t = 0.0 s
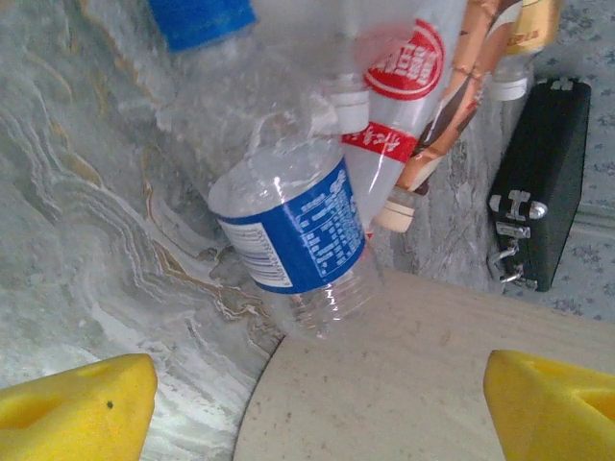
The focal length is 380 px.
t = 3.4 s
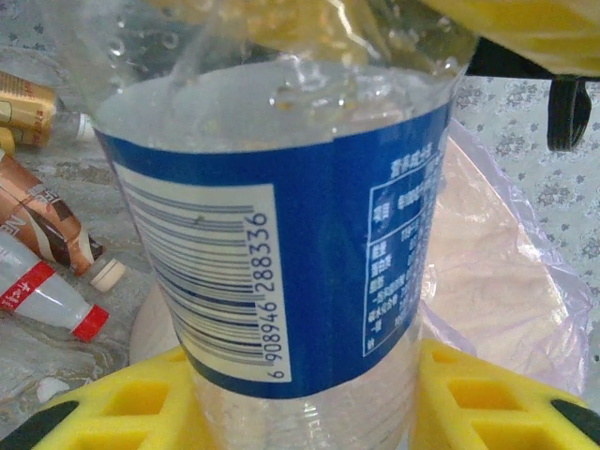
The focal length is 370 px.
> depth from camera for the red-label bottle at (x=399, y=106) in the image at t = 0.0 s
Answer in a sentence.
The z-distance from the camera to the red-label bottle at (x=399, y=106) in the image at t = 0.0 s is 18 centimeters.
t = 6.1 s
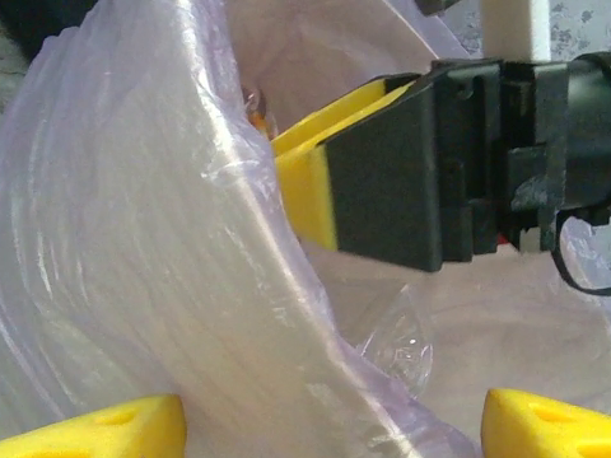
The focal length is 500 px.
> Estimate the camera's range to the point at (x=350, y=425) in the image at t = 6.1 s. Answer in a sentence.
The depth of the point at (x=350, y=425) in the image at t = 6.1 s is 8 centimeters.
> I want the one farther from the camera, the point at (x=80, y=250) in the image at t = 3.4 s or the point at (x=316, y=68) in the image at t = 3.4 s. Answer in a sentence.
Between the point at (x=316, y=68) in the image at t = 3.4 s and the point at (x=80, y=250) in the image at t = 3.4 s, the one that lies farther from the camera is the point at (x=80, y=250) in the image at t = 3.4 s.
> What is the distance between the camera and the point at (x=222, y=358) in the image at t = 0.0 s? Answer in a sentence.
From where the picture was taken, the point at (x=222, y=358) in the image at t = 0.0 s is about 20 centimeters away.
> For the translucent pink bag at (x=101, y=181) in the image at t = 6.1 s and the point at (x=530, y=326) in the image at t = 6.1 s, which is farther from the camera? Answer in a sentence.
Measured from the camera, the farther of the translucent pink bag at (x=101, y=181) in the image at t = 6.1 s and the point at (x=530, y=326) in the image at t = 6.1 s is the point at (x=530, y=326) in the image at t = 6.1 s.
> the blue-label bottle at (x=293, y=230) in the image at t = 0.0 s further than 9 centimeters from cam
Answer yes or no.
yes
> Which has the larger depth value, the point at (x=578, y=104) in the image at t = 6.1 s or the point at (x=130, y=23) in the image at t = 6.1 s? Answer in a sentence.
Of the two, the point at (x=578, y=104) in the image at t = 6.1 s and the point at (x=130, y=23) in the image at t = 6.1 s, the farther is the point at (x=578, y=104) in the image at t = 6.1 s.
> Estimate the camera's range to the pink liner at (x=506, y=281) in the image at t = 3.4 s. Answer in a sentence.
Measured from the camera, the pink liner at (x=506, y=281) in the image at t = 3.4 s is 31 centimeters away.
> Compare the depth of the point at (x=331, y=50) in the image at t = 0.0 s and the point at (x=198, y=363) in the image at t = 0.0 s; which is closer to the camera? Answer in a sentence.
Depth-wise, of the point at (x=331, y=50) in the image at t = 0.0 s and the point at (x=198, y=363) in the image at t = 0.0 s, the nearer is the point at (x=331, y=50) in the image at t = 0.0 s.
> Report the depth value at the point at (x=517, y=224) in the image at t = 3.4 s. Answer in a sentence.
The point at (x=517, y=224) in the image at t = 3.4 s appears at a camera distance of 32 centimeters.
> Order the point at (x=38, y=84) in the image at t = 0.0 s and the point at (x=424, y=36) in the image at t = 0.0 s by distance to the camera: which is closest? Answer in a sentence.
Between the point at (x=38, y=84) in the image at t = 0.0 s and the point at (x=424, y=36) in the image at t = 0.0 s, the one more in the foreground is the point at (x=38, y=84) in the image at t = 0.0 s.
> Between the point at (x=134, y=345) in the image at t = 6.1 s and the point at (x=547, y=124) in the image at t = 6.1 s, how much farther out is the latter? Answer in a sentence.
Relative to the camera, the point at (x=547, y=124) in the image at t = 6.1 s is deeper than the point at (x=134, y=345) in the image at t = 6.1 s by 5 centimeters.
